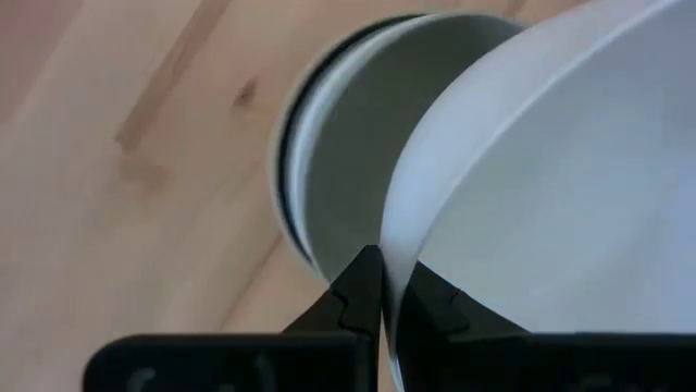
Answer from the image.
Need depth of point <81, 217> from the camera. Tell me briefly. The camera is separated from point <81, 217> by 21 cm.
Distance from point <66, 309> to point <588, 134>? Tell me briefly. The vector from point <588, 134> to point <66, 309> has a length of 30 cm.
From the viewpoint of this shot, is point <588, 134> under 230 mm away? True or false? True
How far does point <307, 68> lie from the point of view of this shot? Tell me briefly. The range from the camera to point <307, 68> is 23 cm.
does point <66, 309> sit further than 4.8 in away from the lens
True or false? True
